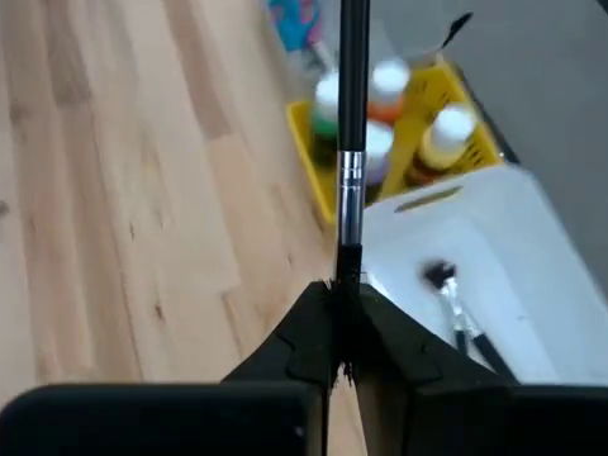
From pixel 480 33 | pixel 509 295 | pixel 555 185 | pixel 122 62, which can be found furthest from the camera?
pixel 480 33

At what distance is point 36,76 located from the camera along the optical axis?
42.4 centimetres

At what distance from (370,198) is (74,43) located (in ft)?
1.198

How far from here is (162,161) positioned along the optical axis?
0.393 metres

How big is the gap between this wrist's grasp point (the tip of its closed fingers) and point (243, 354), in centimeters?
24.6

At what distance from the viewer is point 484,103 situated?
4.789ft

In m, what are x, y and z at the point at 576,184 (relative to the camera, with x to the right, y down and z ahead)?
(0.906, -0.145, 1.357)

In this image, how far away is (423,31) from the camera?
1.252 ft

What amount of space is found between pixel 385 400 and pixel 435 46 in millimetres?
343

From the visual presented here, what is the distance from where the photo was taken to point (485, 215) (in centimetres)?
35.9

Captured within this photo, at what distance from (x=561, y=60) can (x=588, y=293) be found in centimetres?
163.2

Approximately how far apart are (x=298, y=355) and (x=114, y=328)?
319mm

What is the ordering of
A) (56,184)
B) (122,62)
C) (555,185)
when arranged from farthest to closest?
1. (555,185)
2. (122,62)
3. (56,184)

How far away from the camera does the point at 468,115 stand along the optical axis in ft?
0.970

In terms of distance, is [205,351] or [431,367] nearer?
[431,367]

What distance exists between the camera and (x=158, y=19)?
0.455 meters

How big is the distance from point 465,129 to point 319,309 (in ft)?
0.818

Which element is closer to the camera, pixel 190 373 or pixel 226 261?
pixel 190 373

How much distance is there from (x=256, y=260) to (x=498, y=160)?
0.719ft

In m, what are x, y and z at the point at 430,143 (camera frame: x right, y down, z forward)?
(0.096, -0.064, 0.313)

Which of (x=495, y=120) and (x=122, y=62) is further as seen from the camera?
(x=495, y=120)

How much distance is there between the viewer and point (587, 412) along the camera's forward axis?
0.116 ft

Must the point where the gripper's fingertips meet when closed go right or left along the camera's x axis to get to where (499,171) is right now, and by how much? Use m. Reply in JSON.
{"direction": "right", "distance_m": 0.138}

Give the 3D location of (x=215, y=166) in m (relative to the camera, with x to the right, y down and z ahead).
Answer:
(-0.084, -0.059, 0.393)

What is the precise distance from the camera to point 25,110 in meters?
0.409

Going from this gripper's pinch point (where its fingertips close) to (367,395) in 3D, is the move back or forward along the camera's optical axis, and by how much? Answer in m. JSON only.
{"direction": "back", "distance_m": 0.027}

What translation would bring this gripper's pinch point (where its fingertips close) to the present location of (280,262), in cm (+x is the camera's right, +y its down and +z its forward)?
(-3.0, 1.2, 25.2)
